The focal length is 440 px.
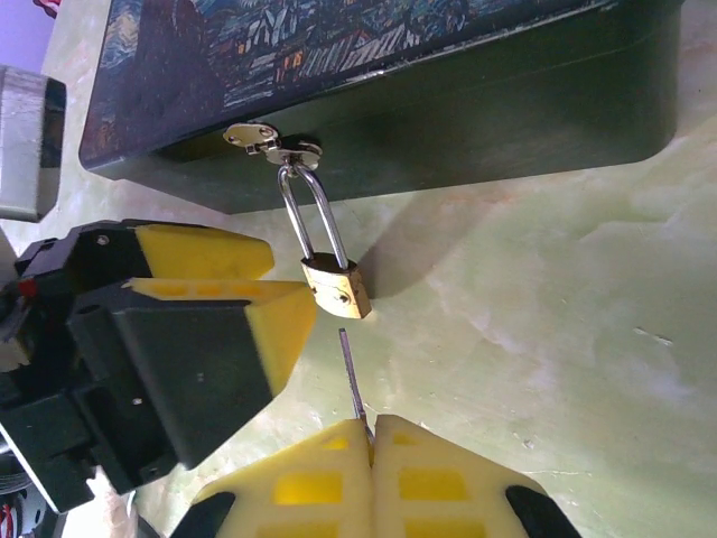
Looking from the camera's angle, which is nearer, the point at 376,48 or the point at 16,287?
the point at 376,48

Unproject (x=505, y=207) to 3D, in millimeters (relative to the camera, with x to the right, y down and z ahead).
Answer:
(58, -25, 174)

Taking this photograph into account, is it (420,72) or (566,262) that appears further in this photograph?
(566,262)

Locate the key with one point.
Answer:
(352, 381)

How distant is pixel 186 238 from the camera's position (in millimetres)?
202

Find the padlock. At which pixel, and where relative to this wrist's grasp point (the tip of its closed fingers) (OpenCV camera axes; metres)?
[336, 286], offset (-0.013, -0.029, 0.096)

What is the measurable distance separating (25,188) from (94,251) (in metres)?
0.064

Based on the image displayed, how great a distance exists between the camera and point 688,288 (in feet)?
0.444

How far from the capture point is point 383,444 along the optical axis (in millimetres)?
78

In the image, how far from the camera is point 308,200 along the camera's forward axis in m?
0.229

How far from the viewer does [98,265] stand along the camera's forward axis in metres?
0.187

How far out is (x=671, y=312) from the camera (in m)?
0.137

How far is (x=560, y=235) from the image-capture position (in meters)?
0.160

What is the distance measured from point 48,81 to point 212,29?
0.063 metres

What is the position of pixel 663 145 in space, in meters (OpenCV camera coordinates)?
(0.100, -0.041, 0.143)

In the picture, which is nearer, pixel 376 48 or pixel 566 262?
pixel 376 48

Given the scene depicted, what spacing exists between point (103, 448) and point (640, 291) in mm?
176

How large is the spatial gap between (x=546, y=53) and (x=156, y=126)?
0.147m

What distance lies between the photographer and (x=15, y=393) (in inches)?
4.74
